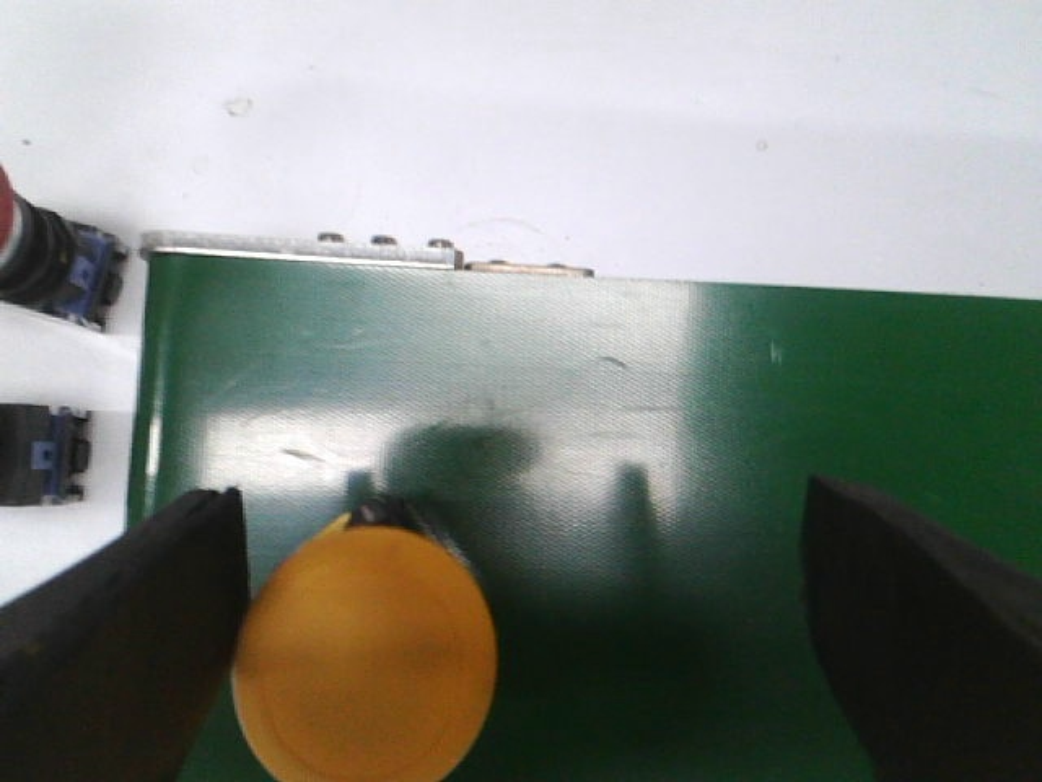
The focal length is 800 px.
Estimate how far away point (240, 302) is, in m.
0.196
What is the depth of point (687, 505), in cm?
19.6
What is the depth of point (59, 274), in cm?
23.0
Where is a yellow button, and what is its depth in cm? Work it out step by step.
Pixel: (363, 675)
Edge pixels: (236, 654), (495, 654)
Size in the image = 495 - 236 = 259 px
Real size ~ 3.3 cm
Depth = focal length * real size / size in the image = 800 * 3.3 / 259 = 10.2 cm
